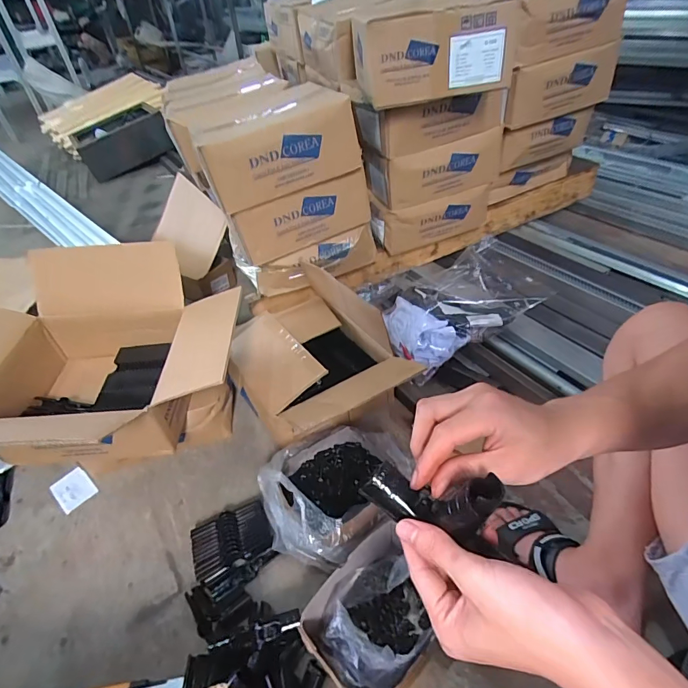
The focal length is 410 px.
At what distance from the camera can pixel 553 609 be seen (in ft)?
0.791

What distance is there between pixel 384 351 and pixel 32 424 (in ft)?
2.019

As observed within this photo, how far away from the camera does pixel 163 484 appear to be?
2.767 feet

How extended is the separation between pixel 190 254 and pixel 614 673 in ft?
4.290

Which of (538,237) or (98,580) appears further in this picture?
(538,237)

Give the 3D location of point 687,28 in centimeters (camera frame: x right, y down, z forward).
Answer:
(143.4, -132.0, 172.6)

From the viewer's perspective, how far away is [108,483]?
0.858 metres

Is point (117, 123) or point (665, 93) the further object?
point (117, 123)

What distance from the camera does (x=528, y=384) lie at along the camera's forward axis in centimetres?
90.5

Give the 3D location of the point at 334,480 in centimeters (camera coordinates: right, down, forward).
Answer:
(-1.8, 25.7, 77.5)

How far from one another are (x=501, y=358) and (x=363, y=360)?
12.62 inches

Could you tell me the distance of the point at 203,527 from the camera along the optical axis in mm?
745

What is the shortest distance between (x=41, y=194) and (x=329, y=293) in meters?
1.405

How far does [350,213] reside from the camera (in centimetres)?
96.0

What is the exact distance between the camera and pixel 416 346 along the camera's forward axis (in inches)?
36.67

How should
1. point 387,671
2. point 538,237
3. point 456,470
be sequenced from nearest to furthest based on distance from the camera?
point 456,470 < point 387,671 < point 538,237

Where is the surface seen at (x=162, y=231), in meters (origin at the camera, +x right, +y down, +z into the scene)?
(-0.549, -0.339, 1.249)

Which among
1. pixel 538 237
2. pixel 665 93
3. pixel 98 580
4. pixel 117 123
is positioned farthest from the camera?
pixel 117 123

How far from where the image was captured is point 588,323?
3.251 ft

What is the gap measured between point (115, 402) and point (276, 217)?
0.509 meters

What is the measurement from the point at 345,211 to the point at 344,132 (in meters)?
0.173

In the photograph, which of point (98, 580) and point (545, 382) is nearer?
point (98, 580)

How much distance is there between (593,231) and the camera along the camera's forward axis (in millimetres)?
1363
